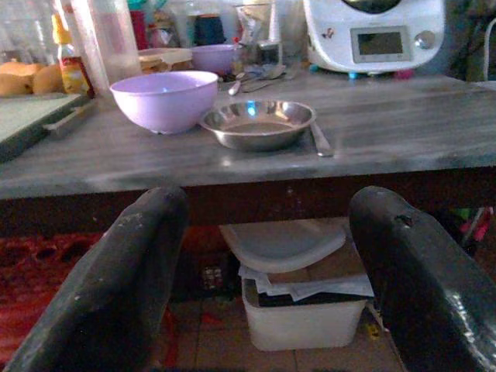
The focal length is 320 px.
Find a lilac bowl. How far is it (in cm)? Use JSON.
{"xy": [166, 102], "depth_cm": 37.7}
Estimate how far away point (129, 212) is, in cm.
7.6
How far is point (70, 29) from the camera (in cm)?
58.3
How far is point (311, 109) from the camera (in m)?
0.396
